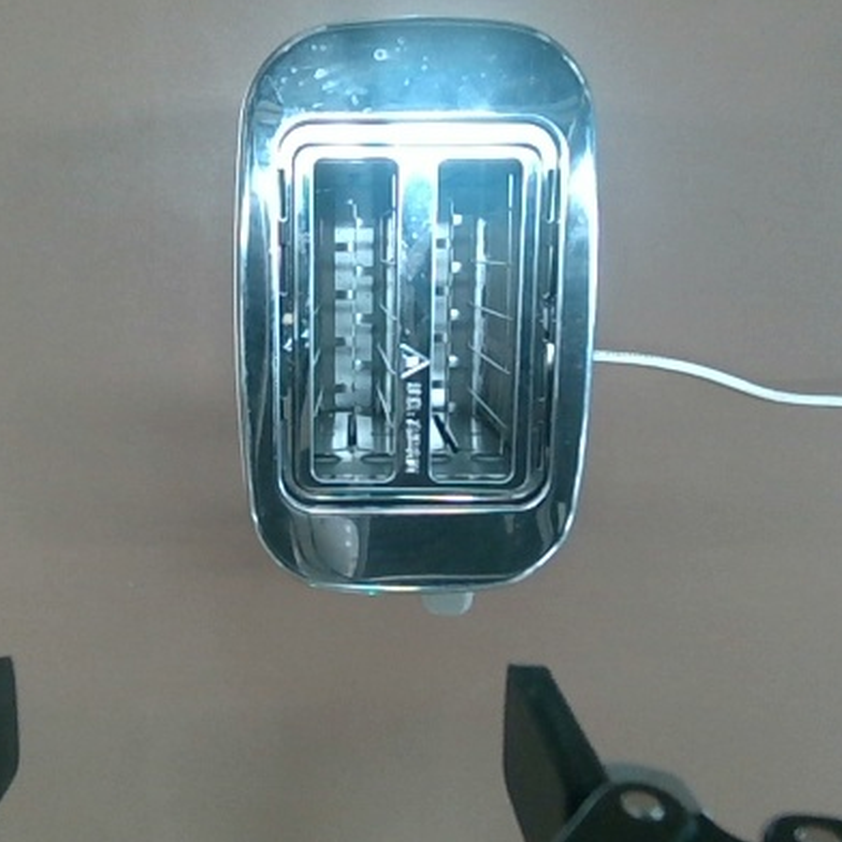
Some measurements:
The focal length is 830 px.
the chrome-topped cream toaster - width: 15 cm
longest extent of the chrome-topped cream toaster: 25 cm
